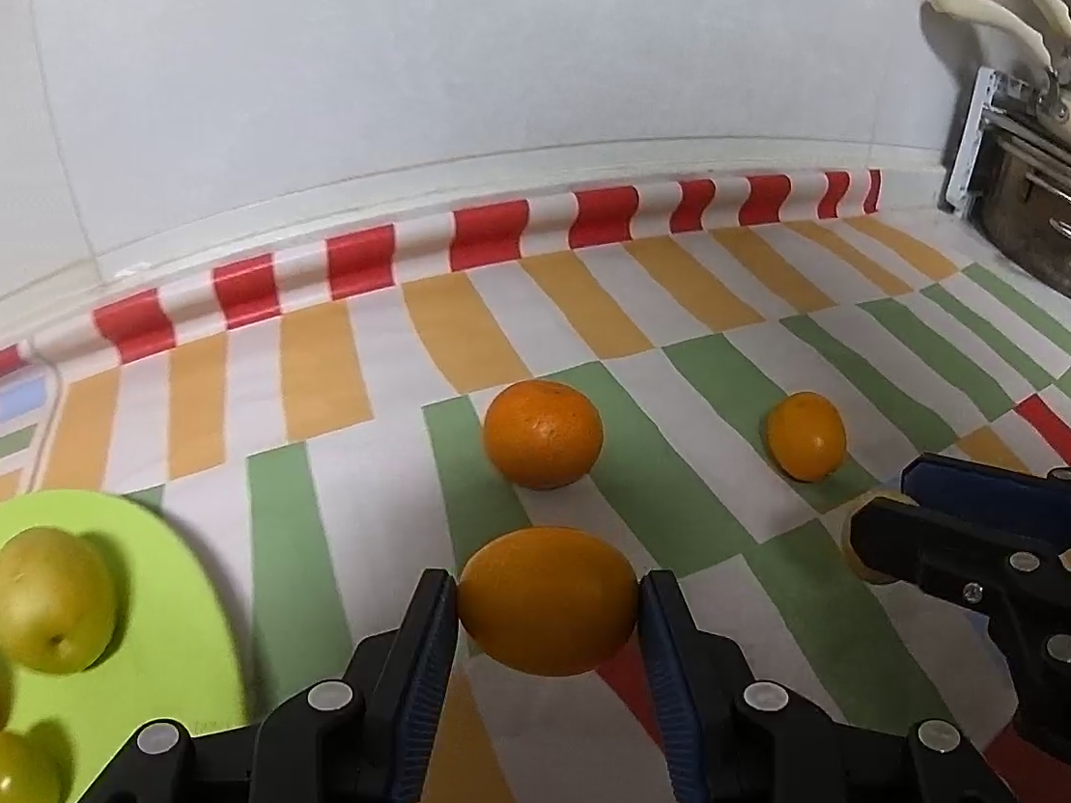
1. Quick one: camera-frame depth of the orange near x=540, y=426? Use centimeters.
It's about 20.0 cm away.
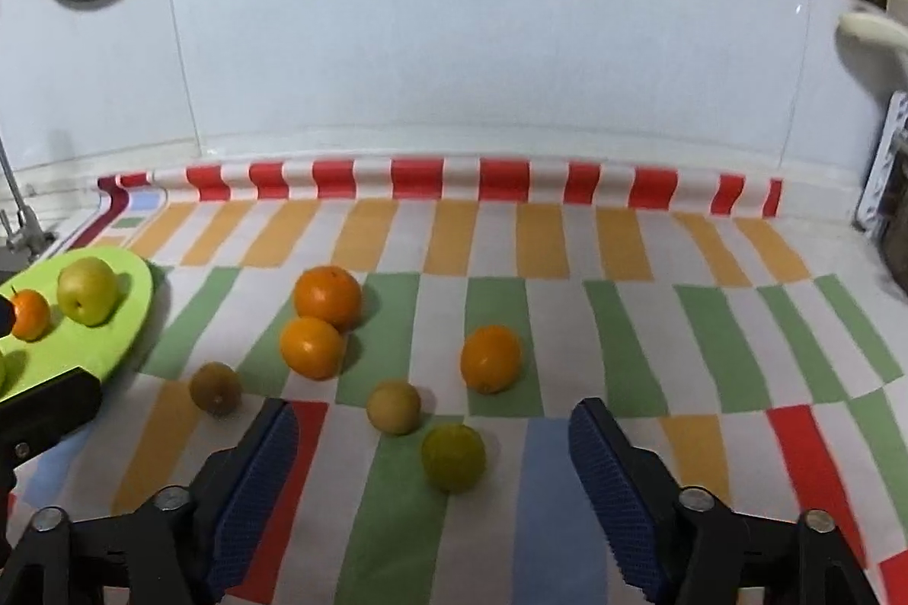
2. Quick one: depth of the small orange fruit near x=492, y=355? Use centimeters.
It's about 22.9 cm away.
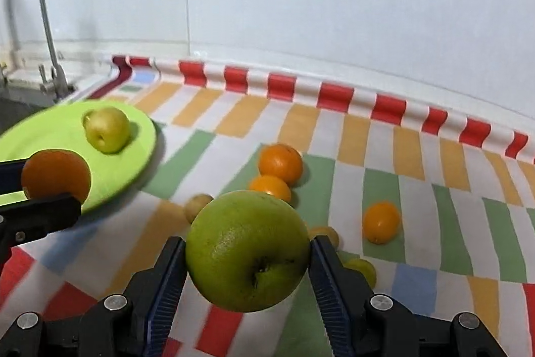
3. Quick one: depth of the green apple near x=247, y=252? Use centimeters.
It's about 10.0 cm away.
